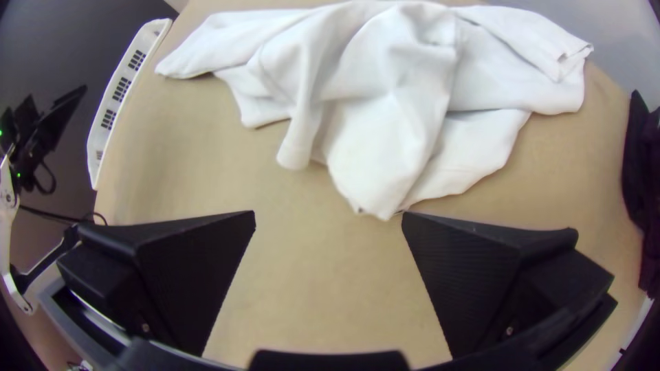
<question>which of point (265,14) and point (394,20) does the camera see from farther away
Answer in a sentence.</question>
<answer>When point (265,14) and point (394,20) are compared by camera distance, the farther is point (265,14).</answer>
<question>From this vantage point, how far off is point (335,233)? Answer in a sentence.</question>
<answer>The camera is separated from point (335,233) by 0.210 meters.</answer>
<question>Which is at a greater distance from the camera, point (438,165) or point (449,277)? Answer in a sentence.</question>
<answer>Of the pair point (438,165) and point (449,277), the one farther out is point (438,165).</answer>
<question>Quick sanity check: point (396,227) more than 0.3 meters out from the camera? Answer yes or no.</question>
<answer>no</answer>
